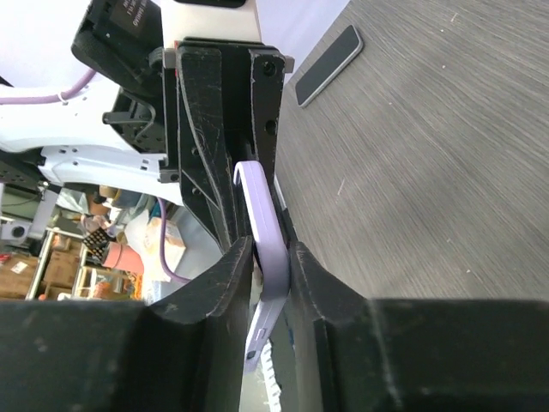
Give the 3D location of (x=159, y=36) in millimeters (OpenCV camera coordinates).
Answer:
(-85, -123, 243)

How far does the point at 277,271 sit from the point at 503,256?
0.241 metres

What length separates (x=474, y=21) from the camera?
14.71 inches

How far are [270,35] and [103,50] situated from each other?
1.616 feet

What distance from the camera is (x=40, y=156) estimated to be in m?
0.426

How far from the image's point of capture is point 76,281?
3.445 metres

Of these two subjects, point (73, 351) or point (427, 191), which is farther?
point (427, 191)

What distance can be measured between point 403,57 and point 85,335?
49.6 cm

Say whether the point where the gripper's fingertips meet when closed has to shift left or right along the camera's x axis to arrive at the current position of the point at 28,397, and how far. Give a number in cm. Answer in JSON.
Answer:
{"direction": "left", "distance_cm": 2.0}

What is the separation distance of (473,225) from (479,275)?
47 mm

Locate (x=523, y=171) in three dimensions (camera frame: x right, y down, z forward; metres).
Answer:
(0.214, -0.030, 0.287)

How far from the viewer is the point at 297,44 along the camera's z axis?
0.682m

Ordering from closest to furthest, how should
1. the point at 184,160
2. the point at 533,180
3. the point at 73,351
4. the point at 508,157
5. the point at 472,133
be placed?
the point at 73,351 < the point at 184,160 < the point at 533,180 < the point at 508,157 < the point at 472,133

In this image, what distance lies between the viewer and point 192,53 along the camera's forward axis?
0.174 meters

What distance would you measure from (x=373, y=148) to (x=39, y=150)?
16.87 inches

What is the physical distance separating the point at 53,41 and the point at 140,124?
436 mm

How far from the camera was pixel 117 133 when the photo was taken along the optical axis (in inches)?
13.33

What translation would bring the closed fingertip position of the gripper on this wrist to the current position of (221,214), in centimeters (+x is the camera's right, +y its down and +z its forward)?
(-2.8, -1.3, 4.3)

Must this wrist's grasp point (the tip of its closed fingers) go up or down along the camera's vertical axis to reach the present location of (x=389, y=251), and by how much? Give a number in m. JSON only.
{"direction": "down", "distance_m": 0.032}

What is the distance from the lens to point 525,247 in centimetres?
27.0

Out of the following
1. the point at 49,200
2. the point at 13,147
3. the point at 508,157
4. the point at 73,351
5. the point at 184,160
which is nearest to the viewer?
the point at 73,351

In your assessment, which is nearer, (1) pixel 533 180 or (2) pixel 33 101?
(1) pixel 533 180

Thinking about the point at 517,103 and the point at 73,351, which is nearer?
the point at 73,351

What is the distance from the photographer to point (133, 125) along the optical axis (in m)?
0.319

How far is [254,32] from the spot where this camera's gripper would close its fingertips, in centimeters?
13.2

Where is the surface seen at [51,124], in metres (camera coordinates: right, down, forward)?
(-0.238, -0.086, 0.354)

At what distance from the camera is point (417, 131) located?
38.8 cm
